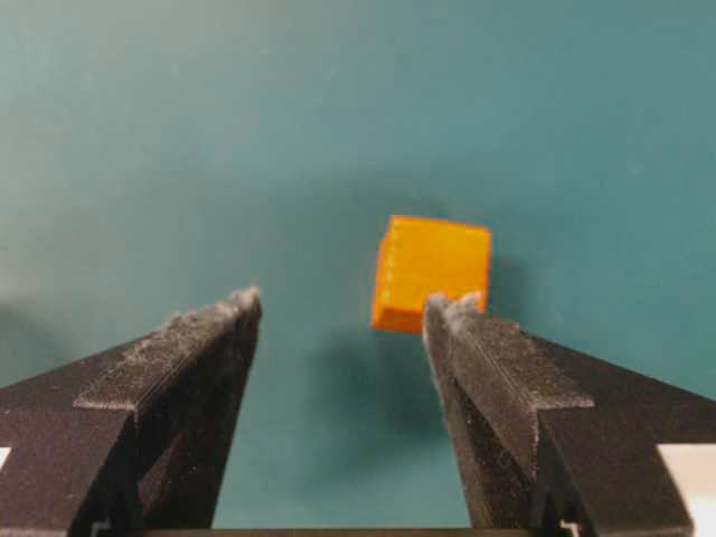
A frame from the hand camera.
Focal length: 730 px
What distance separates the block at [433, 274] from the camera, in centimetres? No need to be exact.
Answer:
18 cm.
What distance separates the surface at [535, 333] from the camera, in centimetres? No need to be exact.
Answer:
21 cm.
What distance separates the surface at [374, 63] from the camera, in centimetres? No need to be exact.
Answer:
23 cm.
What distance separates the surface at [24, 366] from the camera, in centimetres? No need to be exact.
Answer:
19 cm.
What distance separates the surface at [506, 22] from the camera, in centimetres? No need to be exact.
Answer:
24 cm.
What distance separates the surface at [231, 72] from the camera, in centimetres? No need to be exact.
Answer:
22 cm.
